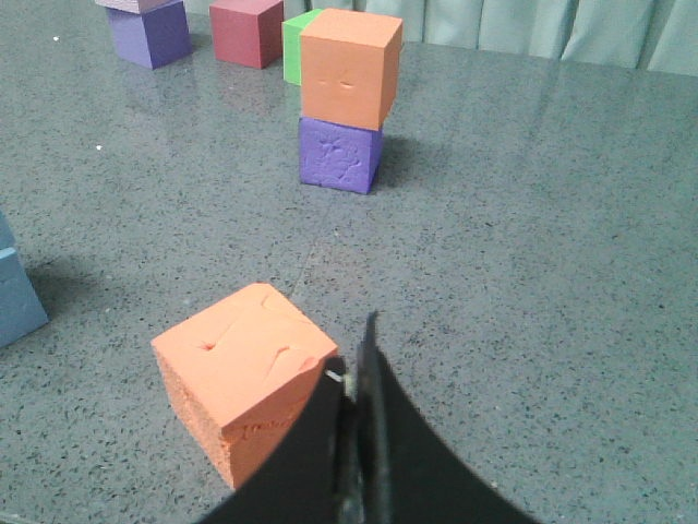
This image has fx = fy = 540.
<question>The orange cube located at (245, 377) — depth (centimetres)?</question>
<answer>23 cm</answer>
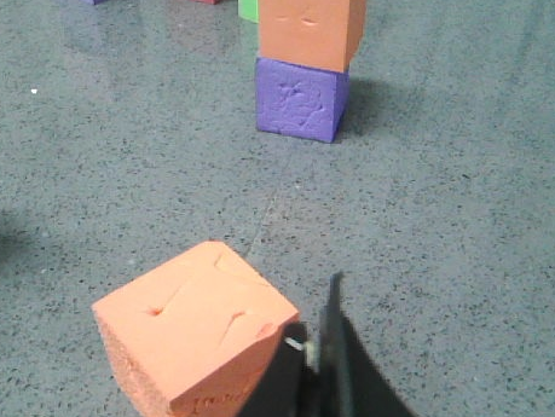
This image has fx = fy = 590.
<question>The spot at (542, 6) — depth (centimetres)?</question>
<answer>63 cm</answer>
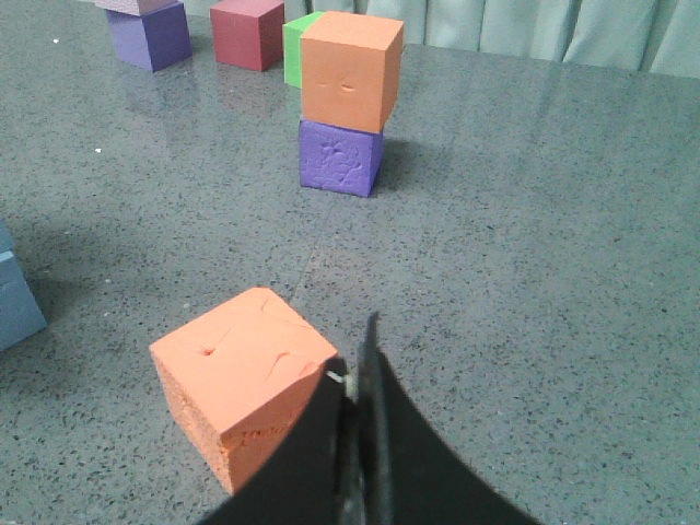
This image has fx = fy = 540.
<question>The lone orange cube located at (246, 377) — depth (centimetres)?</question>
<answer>23 cm</answer>
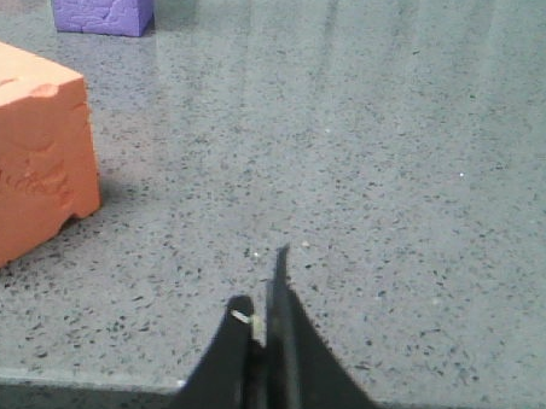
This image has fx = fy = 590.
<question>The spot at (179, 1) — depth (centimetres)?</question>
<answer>48 cm</answer>
